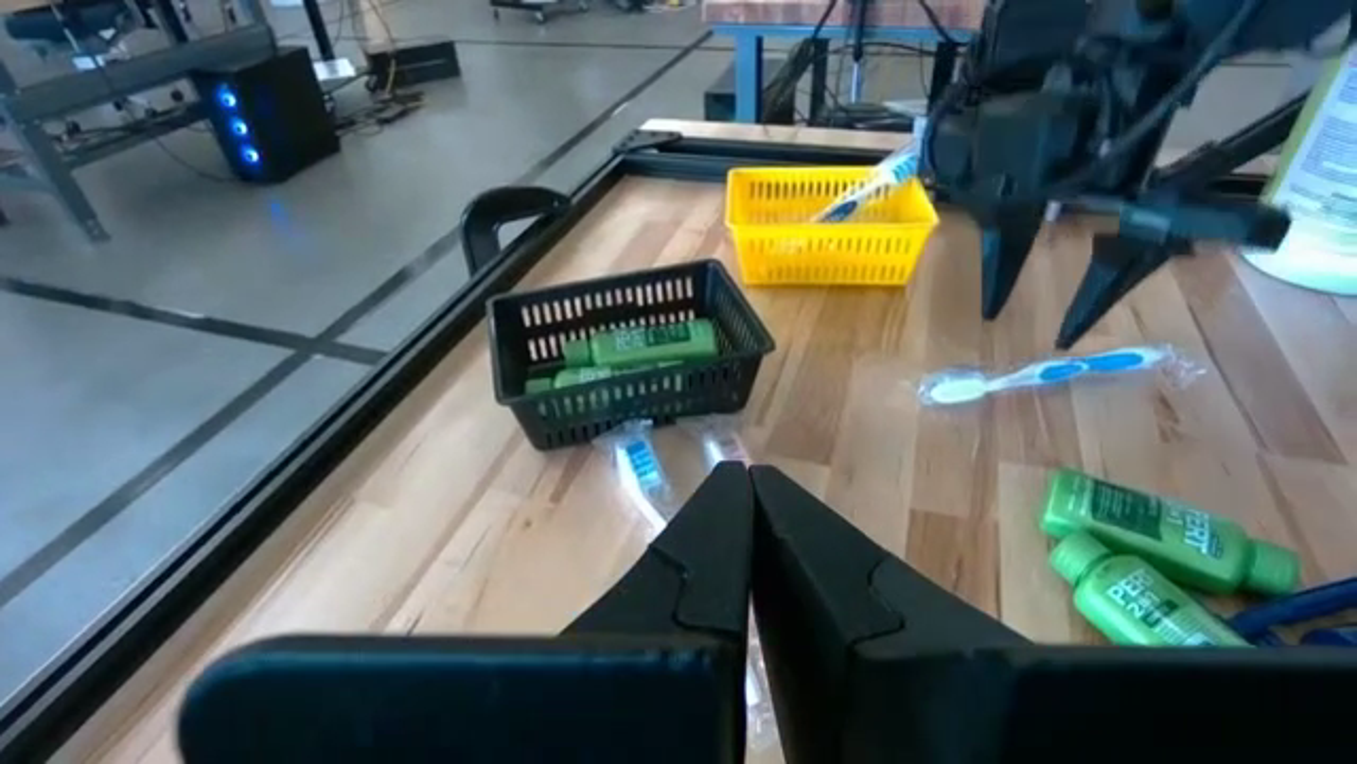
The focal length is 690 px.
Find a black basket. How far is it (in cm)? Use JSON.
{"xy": [666, 296], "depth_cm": 46.9}
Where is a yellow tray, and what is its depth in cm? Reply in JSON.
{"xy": [859, 253], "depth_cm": 51.0}
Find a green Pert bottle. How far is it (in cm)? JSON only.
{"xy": [632, 346], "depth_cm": 44.1}
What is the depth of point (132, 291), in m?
2.50
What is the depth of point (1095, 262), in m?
0.36
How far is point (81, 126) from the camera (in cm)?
326.4
